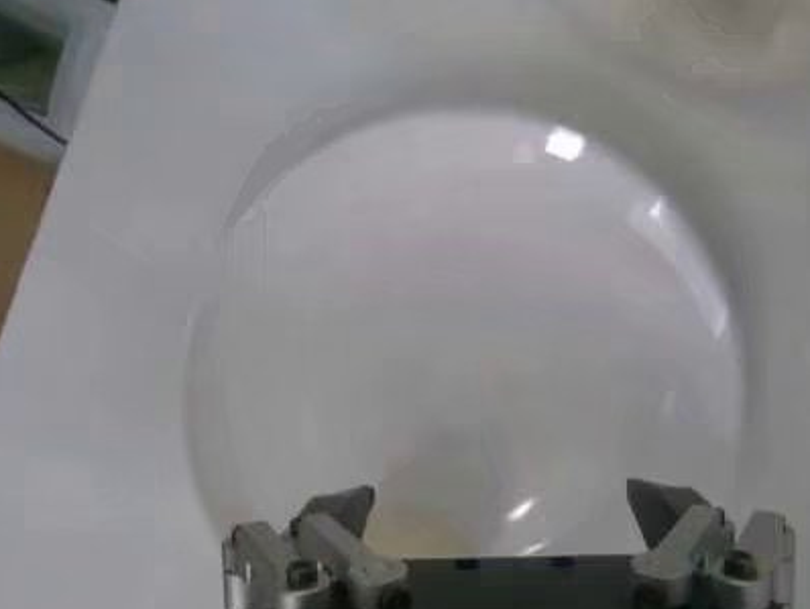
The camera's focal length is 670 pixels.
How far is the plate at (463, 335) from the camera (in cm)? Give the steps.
Actual size ≈ 30.3 cm
Opposite edges: (196, 334), (735, 334)
Size in the image = 735 − 196 = 539 px
Depth = focal length × actual size ÷ size in the image = 670 × 30.3 ÷ 539 = 37.7 cm
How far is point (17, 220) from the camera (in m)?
1.058
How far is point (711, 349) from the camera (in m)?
0.392
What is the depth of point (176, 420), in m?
0.384
